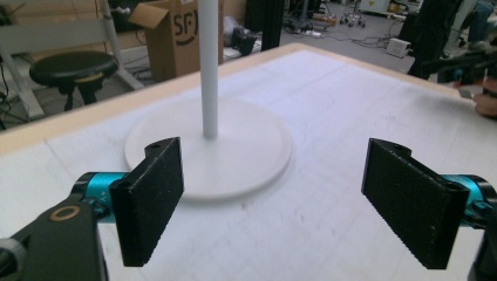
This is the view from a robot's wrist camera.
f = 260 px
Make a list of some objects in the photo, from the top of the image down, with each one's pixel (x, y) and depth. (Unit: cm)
1. brown cardboard box: [171, 26]; 159.3 cm
2. black round stool: [87, 72]; 96.9 cm
3. white round base stand: [251, 148]; 31.2 cm

